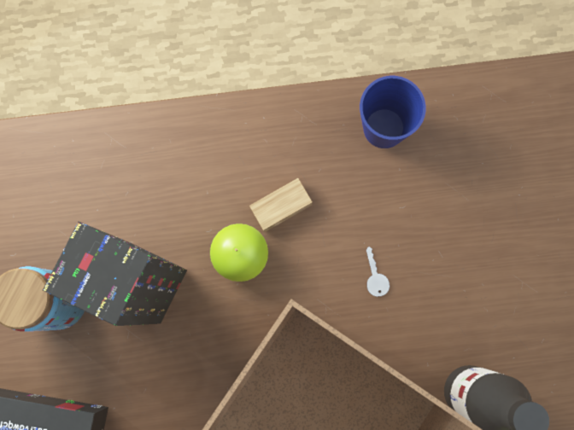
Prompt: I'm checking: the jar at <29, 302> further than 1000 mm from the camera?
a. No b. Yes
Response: a. No

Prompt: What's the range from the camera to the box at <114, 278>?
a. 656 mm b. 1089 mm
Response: a. 656 mm

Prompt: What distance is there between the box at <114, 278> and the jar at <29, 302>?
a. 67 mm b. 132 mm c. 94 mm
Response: b. 132 mm

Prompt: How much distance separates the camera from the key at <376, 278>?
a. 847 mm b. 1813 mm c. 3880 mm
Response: a. 847 mm

